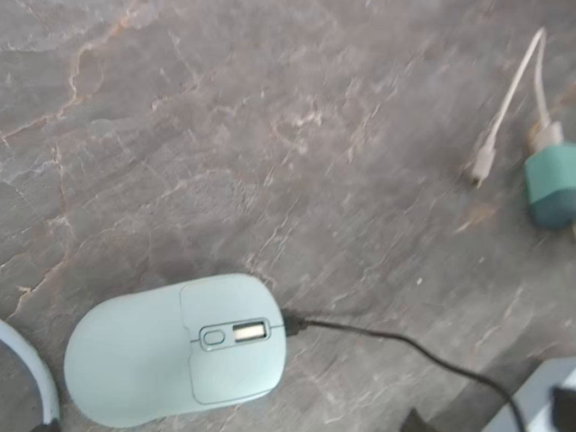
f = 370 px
Q: Point to the pale blue mouse.
A: <163, 349>
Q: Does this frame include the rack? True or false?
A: false
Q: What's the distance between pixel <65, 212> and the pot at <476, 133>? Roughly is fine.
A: can't see any pot
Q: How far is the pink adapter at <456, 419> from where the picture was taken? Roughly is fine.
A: not in the image
